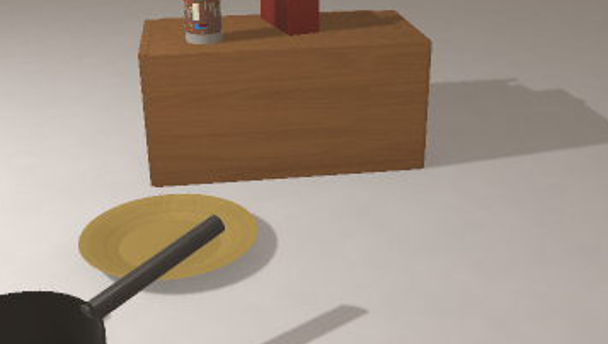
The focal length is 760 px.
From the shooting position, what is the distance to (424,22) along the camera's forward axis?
7.087 feet

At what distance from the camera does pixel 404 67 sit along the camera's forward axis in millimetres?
1156

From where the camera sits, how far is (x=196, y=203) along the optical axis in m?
1.090

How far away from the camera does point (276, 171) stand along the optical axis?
47.06 inches

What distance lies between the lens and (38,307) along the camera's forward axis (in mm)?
745

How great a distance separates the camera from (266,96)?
1.142 m

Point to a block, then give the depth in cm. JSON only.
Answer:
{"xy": [290, 4], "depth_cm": 116.9}

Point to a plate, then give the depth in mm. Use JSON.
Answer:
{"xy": [162, 225], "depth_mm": 1054}

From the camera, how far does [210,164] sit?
1174mm

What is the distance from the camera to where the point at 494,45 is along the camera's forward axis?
1.934 m
